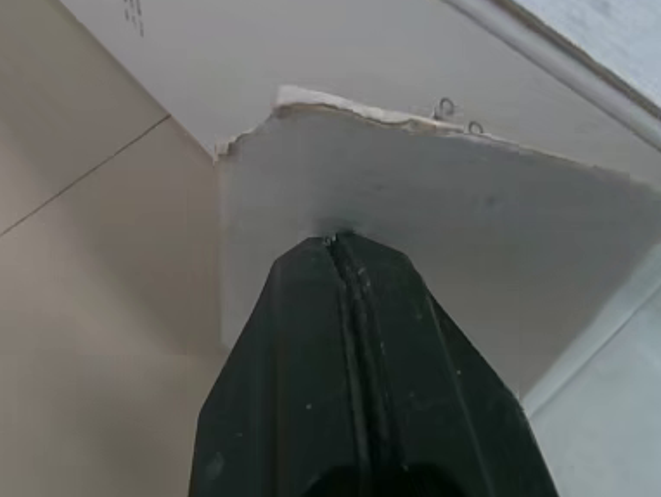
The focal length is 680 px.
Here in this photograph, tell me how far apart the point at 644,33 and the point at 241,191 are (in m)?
0.06

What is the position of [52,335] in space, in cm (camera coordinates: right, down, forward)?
(-6.0, 1.9, 14.3)

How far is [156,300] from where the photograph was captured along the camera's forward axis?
0.15 metres

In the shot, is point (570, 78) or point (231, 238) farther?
point (231, 238)

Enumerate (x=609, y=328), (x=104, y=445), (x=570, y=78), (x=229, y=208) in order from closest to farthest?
(x=570, y=78) < (x=229, y=208) < (x=104, y=445) < (x=609, y=328)

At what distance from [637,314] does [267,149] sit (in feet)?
0.36

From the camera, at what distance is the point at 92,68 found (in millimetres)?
191

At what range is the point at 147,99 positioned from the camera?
186 millimetres

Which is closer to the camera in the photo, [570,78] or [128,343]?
[570,78]

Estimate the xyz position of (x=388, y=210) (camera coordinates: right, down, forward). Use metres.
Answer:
(0.008, -0.005, 0.093)

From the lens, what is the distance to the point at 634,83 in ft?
0.26

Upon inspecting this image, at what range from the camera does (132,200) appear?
0.541 ft

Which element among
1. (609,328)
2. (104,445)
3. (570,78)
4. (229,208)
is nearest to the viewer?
(570,78)

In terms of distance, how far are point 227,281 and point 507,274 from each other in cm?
5.1

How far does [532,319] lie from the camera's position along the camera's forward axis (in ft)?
0.33

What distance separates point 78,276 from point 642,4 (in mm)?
123

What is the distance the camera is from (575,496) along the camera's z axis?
0.14 meters

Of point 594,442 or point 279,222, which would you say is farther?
point 594,442

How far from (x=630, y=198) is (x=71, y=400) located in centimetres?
10.9

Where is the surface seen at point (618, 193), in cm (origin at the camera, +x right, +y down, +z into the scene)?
(3.4, -0.7, 8.1)

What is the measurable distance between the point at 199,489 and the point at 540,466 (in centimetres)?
3.1

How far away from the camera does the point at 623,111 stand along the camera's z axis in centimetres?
8.0

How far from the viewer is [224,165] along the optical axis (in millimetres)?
100
